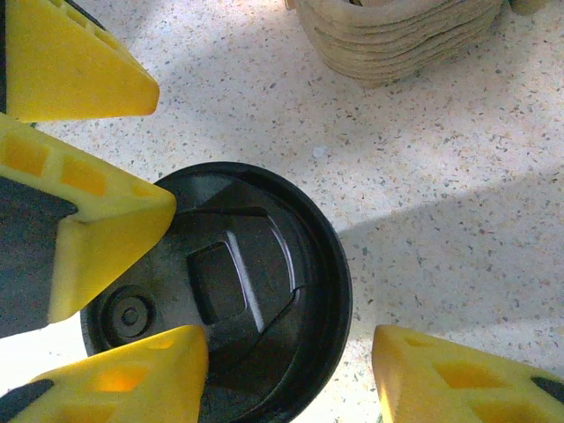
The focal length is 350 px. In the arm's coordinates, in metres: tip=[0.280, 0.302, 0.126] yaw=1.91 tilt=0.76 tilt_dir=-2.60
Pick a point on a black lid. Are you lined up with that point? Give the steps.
Black lid: at (238, 282)
Spot straight below the gripper: (288, 343)
Offset right in the image ≈ -0.013 m
Offset up in the image ≈ 0.016 m
Image right, in the arm's axes = (cos(yaw), sin(yaw)) = (cos(1.91), sin(1.91)) = (-0.333, 0.943)
Image up, in the arm's axes = (-sin(yaw), cos(yaw)) = (-0.943, -0.333)
Move = offset right × image right + offset up × image up = -0.013 × (-0.333, 0.943) + 0.016 × (-0.943, -0.333) = (-0.011, -0.018) m
Goal = tip + move = (0.280, 0.302) + (-0.011, -0.018) = (0.269, 0.284) m
Distance to move = √((-0.011)² + (-0.018)²) = 0.021 m
Lined up (within 0.02 m)? 0.021 ≥ 0.02, so no
